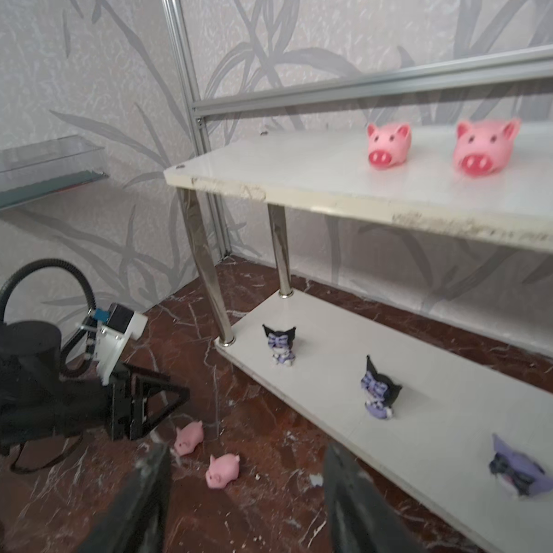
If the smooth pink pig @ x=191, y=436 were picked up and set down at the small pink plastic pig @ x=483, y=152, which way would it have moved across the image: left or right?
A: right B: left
A
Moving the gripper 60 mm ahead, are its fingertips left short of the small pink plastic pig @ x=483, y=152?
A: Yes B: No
A
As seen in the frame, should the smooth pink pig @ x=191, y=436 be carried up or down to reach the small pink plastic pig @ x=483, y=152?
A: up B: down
A
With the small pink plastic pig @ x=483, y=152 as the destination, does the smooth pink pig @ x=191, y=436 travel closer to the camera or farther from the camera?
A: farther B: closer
B
